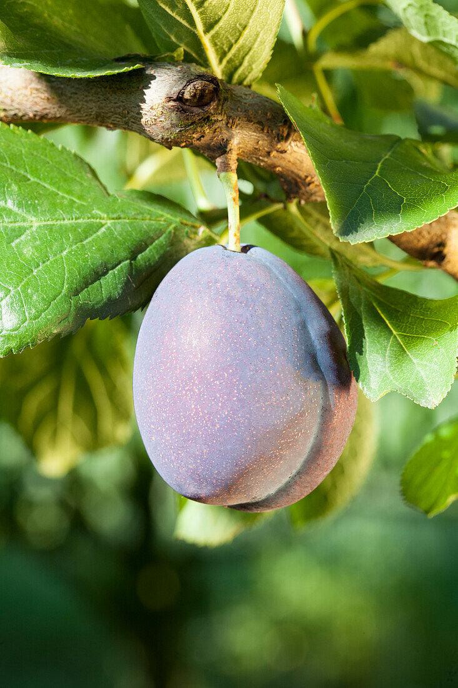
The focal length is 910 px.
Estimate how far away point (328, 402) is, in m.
0.17
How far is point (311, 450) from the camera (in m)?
0.17
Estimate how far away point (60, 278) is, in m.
0.17
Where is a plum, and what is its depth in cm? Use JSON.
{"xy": [240, 382], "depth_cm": 16.1}
